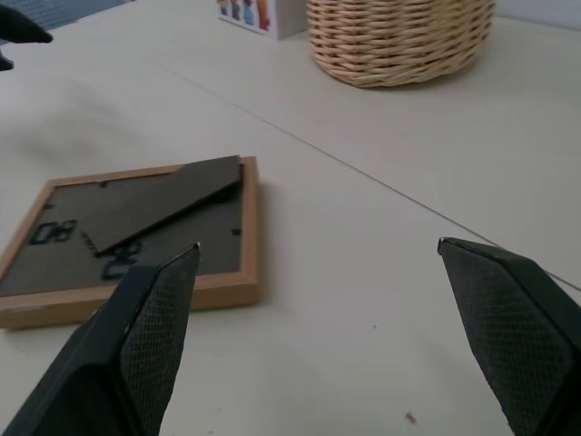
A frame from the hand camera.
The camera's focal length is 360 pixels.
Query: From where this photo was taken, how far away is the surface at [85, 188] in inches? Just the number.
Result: 10.2
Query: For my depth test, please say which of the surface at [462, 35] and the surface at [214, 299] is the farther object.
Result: surface at [462, 35]
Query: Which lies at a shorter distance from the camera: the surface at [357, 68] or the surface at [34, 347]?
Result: surface at [34, 347]
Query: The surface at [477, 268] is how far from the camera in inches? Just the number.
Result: 3.3
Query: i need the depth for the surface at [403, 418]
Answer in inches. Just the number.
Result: 6.1
